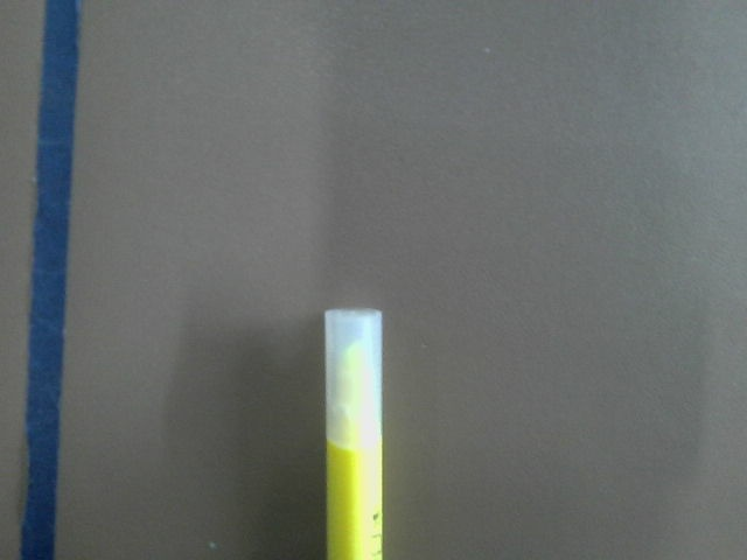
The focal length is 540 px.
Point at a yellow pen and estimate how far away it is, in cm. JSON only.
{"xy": [351, 329], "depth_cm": 15.1}
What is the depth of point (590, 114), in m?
0.153
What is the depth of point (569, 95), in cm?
15.3
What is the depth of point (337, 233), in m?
0.155
